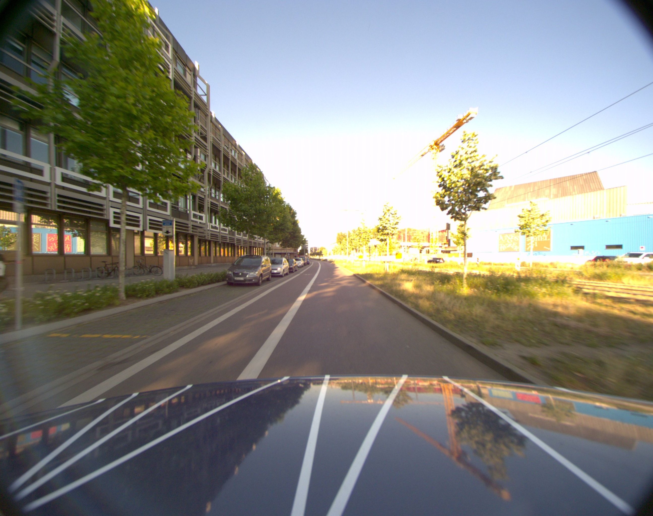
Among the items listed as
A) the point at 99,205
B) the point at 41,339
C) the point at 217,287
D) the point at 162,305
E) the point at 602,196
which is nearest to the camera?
the point at 41,339

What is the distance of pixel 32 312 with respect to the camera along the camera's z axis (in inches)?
208

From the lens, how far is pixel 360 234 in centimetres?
2929

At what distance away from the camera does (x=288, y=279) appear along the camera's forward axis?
58.9 ft

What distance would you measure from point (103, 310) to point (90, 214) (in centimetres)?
1072

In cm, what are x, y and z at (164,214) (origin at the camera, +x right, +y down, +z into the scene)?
(-1243, -352, 1745)

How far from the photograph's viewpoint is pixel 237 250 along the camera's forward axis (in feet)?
126

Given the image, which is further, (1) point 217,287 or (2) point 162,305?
(1) point 217,287

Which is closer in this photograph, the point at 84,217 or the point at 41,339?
the point at 41,339

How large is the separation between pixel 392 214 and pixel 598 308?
45.1ft

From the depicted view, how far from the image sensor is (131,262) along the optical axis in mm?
15766

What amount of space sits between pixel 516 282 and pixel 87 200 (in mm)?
20477

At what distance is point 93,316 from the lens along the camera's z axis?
242 inches

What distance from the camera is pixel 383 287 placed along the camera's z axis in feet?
36.0

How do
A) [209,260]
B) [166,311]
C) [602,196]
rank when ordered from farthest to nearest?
[602,196], [209,260], [166,311]

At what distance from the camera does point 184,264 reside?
21.4m

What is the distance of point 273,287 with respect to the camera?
12842 millimetres

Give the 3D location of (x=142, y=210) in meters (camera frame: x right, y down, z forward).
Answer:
(-12.45, -3.34, 15.44)

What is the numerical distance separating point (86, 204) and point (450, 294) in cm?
1917

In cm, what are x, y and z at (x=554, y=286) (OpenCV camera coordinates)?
(738, 83, 748)

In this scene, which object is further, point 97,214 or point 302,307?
point 97,214

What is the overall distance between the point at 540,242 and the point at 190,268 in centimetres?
6445

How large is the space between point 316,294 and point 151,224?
1556 cm
